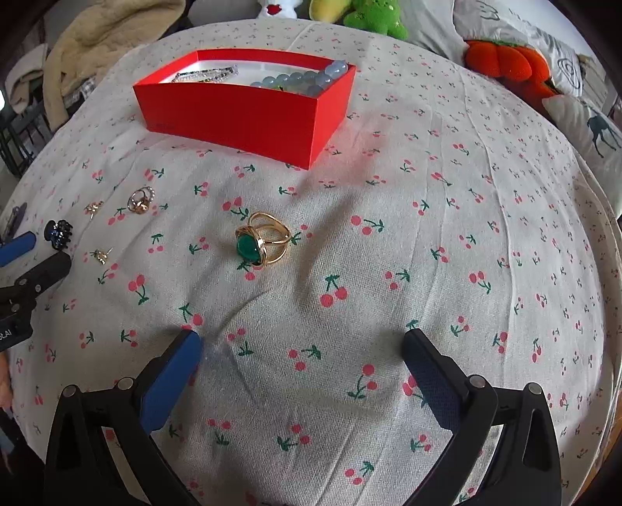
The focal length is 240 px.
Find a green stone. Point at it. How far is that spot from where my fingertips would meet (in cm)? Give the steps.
Where the fingertips would meet: pixel (306, 328), depth ≈ 12.9 cm
Green stone: pixel (247, 248), depth ≈ 11.6 cm
Forward = object depth − fingertip depth = 11.6 − 12.9 = -1.3 cm
Right of the fingertips ≈ -2.9 cm
Down from the fingertips ≈ -4.4 cm
Distance = √(forward² + right² + down²) = √((-1.3)² + (-2.9)² + (-4.4)²) = 5.4 cm
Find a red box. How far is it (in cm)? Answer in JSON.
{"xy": [286, 127], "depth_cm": 13.5}
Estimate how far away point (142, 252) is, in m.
0.121
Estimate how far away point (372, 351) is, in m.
0.100
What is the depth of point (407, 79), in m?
0.250
